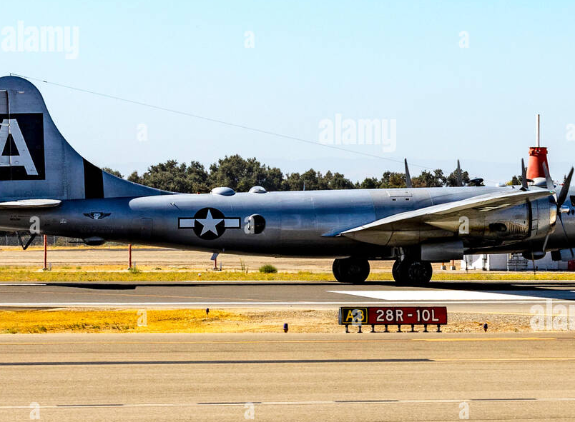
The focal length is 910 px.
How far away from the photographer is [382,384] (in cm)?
1534

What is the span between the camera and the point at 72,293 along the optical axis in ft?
118

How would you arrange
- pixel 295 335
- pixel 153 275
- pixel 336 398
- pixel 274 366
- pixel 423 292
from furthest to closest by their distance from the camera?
pixel 153 275 > pixel 423 292 > pixel 295 335 > pixel 274 366 > pixel 336 398

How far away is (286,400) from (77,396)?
3.23 meters

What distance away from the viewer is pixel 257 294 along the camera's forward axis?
35.6 m

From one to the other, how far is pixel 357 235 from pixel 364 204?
65.9 inches

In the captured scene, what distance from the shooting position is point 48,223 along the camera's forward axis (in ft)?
132

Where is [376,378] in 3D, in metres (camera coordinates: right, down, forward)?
(1.56, 2.92, 15.93)

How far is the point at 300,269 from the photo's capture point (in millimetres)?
62353

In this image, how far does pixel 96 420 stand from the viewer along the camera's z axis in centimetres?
1261

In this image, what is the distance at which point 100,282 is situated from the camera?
44.9 meters

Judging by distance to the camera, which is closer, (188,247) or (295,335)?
(295,335)

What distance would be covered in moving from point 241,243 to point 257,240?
2.44 ft

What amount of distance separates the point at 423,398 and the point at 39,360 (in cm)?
811

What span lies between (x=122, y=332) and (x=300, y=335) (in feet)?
15.9

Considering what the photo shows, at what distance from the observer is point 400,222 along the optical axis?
41.1 metres

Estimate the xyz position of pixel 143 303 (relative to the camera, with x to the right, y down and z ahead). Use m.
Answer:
(-4.95, 3.20, 32.09)

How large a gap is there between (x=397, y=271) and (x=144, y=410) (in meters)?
29.8

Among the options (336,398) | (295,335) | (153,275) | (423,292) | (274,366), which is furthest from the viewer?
(153,275)

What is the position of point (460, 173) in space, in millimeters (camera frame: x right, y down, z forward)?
(8510, -1848, 44157)

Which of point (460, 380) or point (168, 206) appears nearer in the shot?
point (460, 380)

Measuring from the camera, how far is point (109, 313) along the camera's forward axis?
1148 inches
